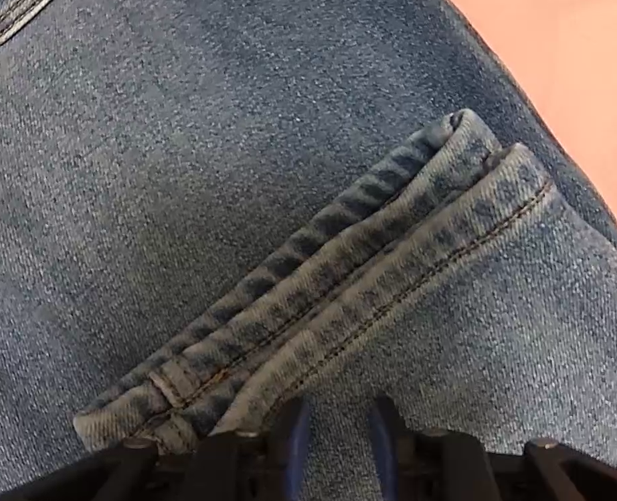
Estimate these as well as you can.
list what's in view blue denim jeans, black gripper fingers, pinkish-orange surface
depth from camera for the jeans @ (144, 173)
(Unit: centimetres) 15.4
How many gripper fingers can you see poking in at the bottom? two
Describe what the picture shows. A close-up of blue denim jeans with a stitched leg hem lying across the fabric, a pinkish-orange surface at the top right and a black gripper at the bottom edge.
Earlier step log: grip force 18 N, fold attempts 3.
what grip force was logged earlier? 18 N
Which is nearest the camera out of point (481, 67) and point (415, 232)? point (415, 232)
